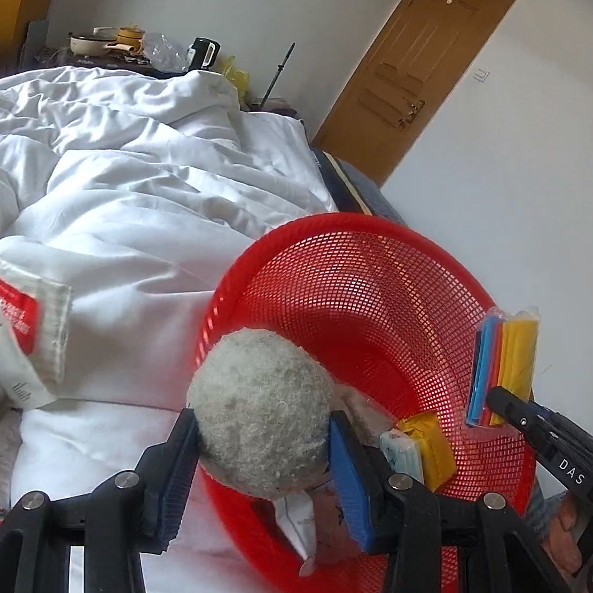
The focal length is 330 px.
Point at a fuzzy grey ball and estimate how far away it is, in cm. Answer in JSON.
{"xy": [259, 398], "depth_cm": 10.2}
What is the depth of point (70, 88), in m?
0.495
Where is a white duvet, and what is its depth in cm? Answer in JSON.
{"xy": [10, 173], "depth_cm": 36.2}
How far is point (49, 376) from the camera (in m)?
0.184
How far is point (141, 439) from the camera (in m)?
0.198
